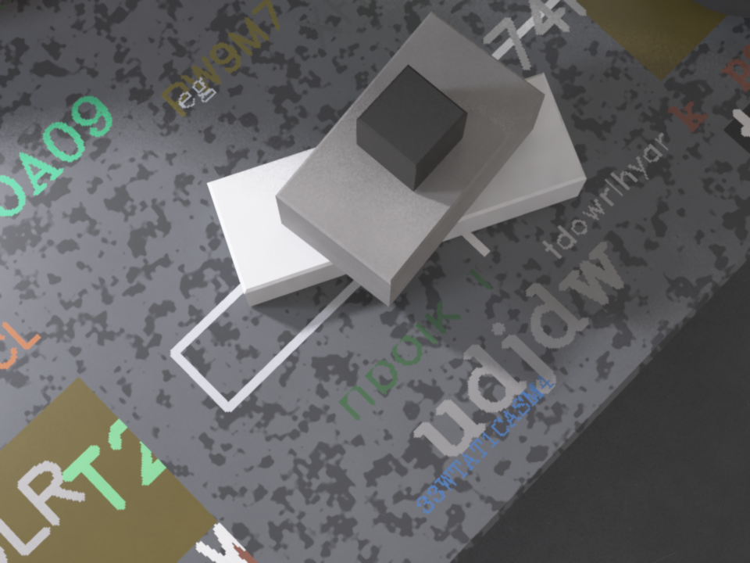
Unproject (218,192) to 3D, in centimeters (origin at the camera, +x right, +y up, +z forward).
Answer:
(-5.3, 3.0, 44.8)

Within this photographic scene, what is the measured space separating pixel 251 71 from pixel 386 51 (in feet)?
0.16

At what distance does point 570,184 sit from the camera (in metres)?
0.45

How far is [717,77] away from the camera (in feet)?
1.58

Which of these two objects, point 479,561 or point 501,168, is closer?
point 501,168

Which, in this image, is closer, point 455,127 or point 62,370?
point 455,127

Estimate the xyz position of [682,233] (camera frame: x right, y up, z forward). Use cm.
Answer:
(10.9, 1.7, 46.8)

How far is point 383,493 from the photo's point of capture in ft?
1.47

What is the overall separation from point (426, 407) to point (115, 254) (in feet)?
0.40

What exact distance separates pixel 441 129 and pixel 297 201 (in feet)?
0.17

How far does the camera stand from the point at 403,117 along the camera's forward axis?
0.39m

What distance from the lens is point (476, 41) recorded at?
1.591ft

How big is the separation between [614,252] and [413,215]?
92 mm

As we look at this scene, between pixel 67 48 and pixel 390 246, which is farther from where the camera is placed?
pixel 67 48

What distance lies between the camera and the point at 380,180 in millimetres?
414

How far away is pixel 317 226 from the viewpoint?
41.1 cm

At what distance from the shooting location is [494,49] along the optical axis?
1.589 feet
